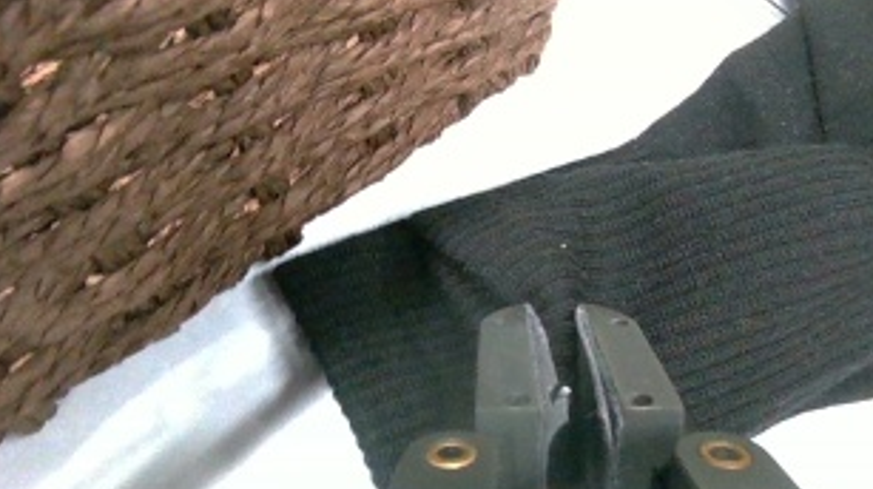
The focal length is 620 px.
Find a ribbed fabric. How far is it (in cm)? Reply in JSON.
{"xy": [811, 228], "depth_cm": 12.2}
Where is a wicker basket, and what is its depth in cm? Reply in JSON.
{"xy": [140, 117], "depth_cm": 8.2}
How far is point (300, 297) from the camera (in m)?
0.110
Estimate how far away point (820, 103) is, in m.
0.165
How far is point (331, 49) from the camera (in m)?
0.099
